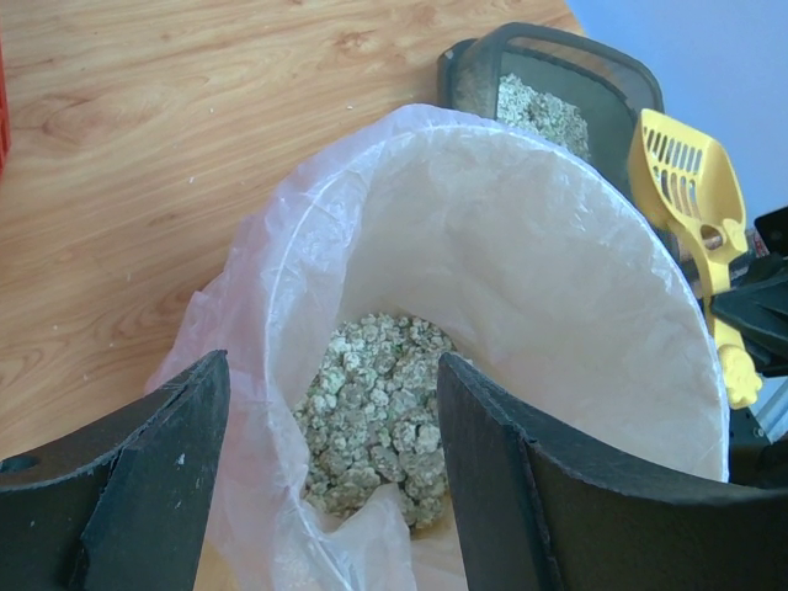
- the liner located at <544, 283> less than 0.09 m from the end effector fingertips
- no
